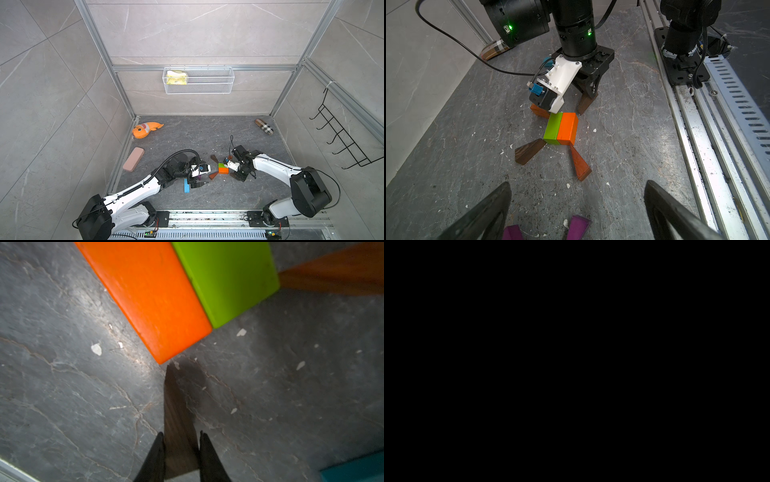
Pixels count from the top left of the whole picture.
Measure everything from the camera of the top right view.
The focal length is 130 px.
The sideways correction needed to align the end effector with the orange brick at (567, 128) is 2.0 centimeters to the left.
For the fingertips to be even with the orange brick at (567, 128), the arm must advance 16.8 centimeters.
